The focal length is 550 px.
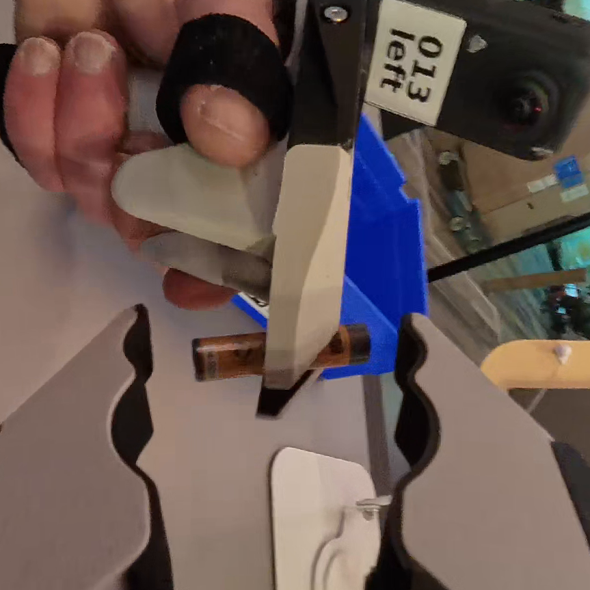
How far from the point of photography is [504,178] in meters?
3.831

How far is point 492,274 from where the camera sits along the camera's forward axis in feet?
15.679

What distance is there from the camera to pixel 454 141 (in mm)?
4413

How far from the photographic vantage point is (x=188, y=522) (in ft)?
1.077

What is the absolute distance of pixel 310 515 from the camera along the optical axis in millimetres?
431
